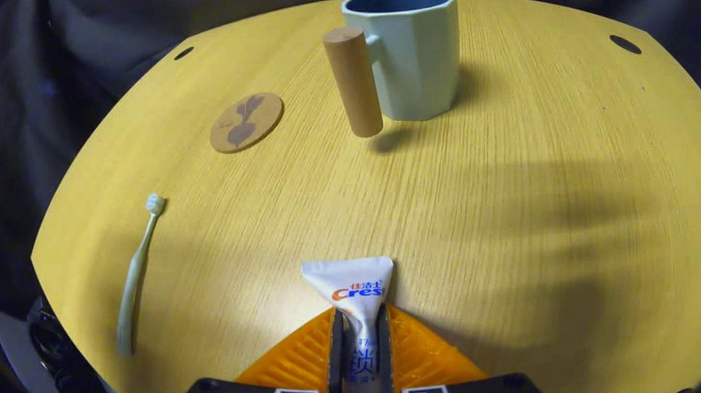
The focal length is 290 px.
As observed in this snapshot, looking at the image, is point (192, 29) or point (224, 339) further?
point (192, 29)

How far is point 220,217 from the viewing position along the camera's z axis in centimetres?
21.0

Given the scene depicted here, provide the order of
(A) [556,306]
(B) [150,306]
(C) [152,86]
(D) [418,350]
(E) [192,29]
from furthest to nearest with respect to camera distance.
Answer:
1. (E) [192,29]
2. (C) [152,86]
3. (B) [150,306]
4. (A) [556,306]
5. (D) [418,350]

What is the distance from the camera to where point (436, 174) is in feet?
0.598

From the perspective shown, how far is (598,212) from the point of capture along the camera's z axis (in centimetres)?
13.6

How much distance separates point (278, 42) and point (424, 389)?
446 millimetres

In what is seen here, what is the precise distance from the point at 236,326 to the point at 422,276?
0.126 metres

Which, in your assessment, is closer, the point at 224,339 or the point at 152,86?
the point at 224,339

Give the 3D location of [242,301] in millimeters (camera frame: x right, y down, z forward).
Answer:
(-72, 80, 169)

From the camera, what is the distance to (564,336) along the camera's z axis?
108 millimetres

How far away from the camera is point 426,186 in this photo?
7.09 inches

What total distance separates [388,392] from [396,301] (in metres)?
0.079

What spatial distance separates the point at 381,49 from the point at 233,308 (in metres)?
0.213

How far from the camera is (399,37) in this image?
0.143m

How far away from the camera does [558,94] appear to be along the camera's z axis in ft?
0.625

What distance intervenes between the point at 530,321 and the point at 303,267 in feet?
0.447

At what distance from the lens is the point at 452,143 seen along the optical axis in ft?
0.628

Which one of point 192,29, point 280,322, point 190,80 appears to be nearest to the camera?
point 280,322

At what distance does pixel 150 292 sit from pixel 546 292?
0.293 metres

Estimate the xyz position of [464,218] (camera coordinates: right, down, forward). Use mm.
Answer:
(69, 15, 162)

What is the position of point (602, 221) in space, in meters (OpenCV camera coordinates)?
(0.165, 0.020, 0.132)

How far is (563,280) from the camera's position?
12.5 centimetres

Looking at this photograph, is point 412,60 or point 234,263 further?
point 234,263
